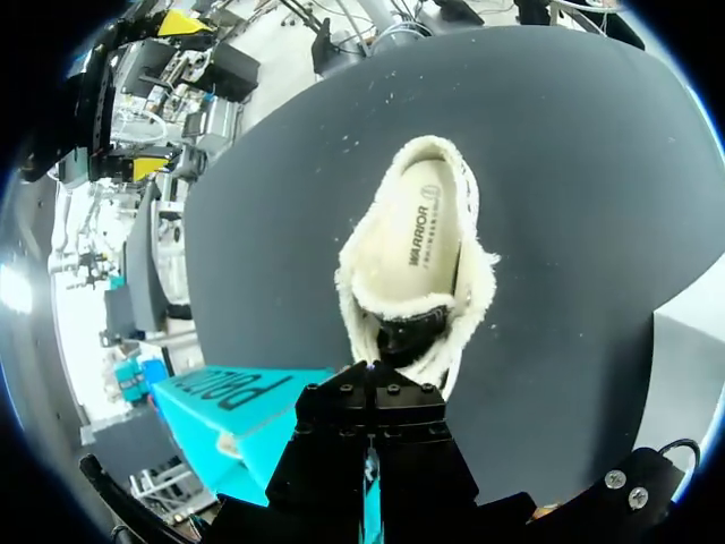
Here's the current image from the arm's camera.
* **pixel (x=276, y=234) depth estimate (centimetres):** 30
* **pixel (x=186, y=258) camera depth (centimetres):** 45
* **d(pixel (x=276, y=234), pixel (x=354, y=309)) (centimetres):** 21
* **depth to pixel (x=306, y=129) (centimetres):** 27
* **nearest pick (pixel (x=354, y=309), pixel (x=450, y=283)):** pixel (x=354, y=309)
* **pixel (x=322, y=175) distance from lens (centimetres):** 26
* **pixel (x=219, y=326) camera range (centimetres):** 39
